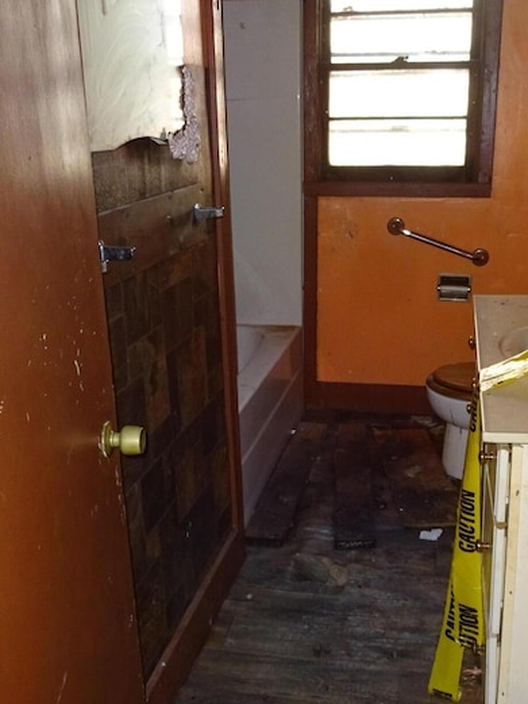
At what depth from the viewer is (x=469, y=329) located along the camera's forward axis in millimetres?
3706

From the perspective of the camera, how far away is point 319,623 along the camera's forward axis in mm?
2340

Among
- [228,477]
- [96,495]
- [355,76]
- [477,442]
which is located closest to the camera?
[96,495]

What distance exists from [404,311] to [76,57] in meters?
2.76

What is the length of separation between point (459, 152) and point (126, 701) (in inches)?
112

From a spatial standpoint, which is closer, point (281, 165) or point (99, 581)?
point (99, 581)

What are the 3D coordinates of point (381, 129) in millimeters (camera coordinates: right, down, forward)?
(525, -987, 3625)

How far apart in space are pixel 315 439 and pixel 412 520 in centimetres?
89

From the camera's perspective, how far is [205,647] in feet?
7.35

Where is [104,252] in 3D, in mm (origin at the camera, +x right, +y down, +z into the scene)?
(-303, -189, 1558)

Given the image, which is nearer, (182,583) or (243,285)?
(182,583)

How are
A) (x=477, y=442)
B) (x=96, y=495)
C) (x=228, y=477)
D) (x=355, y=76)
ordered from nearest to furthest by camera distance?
(x=96, y=495) → (x=477, y=442) → (x=228, y=477) → (x=355, y=76)

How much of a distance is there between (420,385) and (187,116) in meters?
2.15

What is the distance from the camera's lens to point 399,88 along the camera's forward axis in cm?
356

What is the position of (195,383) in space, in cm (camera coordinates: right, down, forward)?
(-19, 9, 220)

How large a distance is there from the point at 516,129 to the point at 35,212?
2.88 metres

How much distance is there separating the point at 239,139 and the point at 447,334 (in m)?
1.31

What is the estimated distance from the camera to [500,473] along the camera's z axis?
5.21ft

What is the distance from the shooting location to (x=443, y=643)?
199 cm

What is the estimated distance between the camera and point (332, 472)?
3.36 metres

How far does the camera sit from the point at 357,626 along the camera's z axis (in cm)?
232

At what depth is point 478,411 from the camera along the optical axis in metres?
1.86
